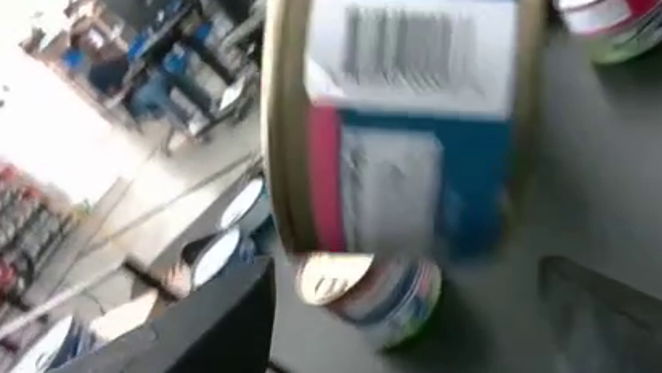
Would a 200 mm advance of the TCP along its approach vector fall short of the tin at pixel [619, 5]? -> Yes
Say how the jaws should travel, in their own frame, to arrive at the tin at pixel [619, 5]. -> 7.5 in right, 2.0 in up, 13.1 in forward
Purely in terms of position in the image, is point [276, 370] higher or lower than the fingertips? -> Lower
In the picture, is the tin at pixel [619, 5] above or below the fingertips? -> Above
